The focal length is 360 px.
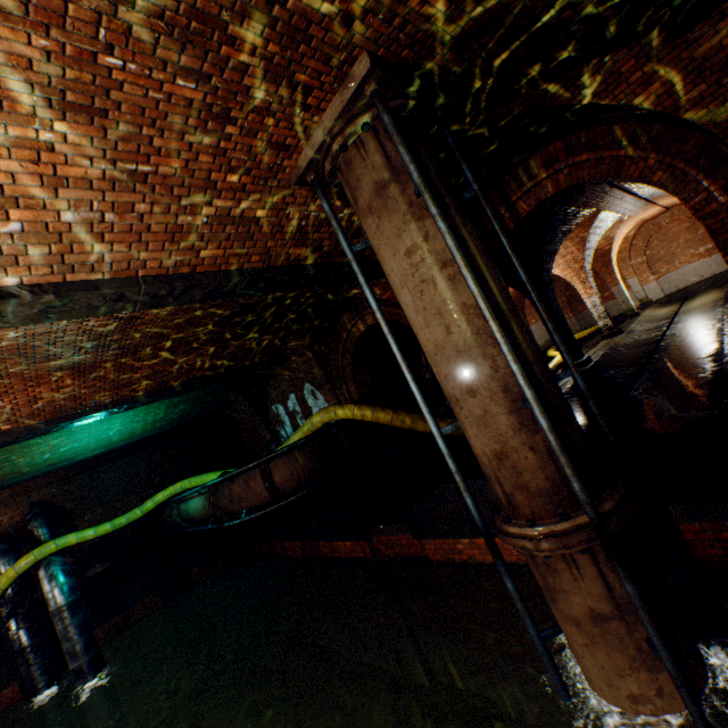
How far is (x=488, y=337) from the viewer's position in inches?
129

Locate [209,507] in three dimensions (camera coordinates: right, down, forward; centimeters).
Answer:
(-388, 363, 917)

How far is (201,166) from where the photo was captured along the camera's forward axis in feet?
10.9

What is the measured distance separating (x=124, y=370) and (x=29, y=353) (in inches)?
76.9

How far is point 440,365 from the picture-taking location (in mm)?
3566

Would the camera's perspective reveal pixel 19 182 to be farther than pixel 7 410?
No

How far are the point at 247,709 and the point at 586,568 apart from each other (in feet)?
45.5

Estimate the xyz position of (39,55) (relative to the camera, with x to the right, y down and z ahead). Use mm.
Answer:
(-1889, -1796, 2117)

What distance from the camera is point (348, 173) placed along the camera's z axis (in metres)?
3.74

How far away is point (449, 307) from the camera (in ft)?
11.0

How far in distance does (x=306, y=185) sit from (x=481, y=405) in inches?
121

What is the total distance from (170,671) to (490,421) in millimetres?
15552

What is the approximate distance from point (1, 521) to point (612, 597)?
1820 cm

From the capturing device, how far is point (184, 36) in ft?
7.74

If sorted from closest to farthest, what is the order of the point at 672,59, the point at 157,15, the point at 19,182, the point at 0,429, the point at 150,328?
the point at 157,15 → the point at 19,182 → the point at 672,59 → the point at 150,328 → the point at 0,429

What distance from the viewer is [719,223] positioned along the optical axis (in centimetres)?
499

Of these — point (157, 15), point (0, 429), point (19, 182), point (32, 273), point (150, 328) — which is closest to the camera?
point (157, 15)

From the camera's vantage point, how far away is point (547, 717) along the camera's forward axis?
6.21m

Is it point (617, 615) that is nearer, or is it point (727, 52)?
point (617, 615)

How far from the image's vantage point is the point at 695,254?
19875 mm

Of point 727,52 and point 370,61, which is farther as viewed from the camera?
point 727,52

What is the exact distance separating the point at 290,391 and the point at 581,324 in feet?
69.5

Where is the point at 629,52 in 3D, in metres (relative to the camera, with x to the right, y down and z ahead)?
(3.06, -3.58, 4.19)
